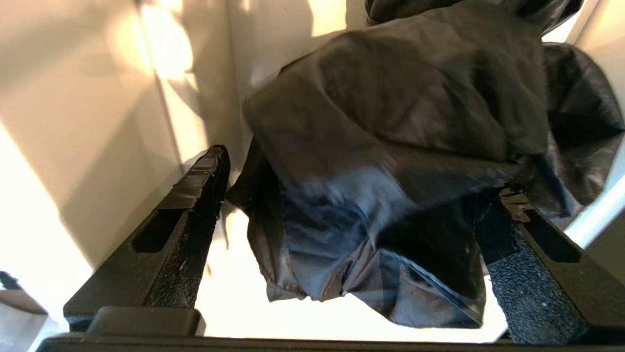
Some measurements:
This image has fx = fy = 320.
the point at (605, 99) distance to camera (m)	0.13
depth of the point at (611, 145) (m)	0.13
estimated depth of the point at (575, 66) (m)	0.13
Euclidean distance the point at (587, 99) to the point at (611, 145) (m)	0.02
